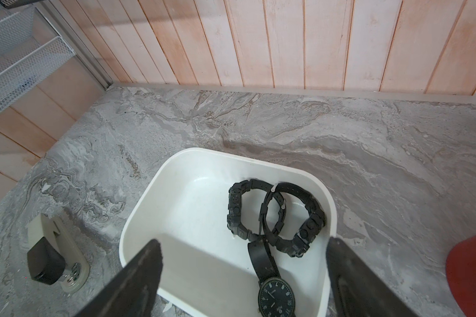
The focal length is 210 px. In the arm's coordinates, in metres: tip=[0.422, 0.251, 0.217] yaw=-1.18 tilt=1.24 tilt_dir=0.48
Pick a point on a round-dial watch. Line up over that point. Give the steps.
Round-dial watch: pixel (273, 294)
Spot straight below the gripper: (291, 306)
Gap right in the image ~ -0.018 m
Gap up in the image ~ 0.011 m
Image right, in the arm's axes = (cos(yaw), sin(yaw)) = (cos(-1.18), sin(-1.18)) = (0.381, -0.925)
Image up, in the arm's axes = (-sin(yaw), cos(yaw)) = (0.925, 0.381)
Move = gap right * image right + gap up * image up = -0.018 * (0.381, -0.925) + 0.011 * (0.925, 0.381) = (0.003, 0.021) m
Goal = tip + move = (0.422, 0.251) + (0.003, 0.021) = (0.425, 0.272) m
Length of the move = sqrt(0.003**2 + 0.021**2) = 0.021 m
Lined up to begin with (within 0.02 m)? 0.021 >= 0.02, so no
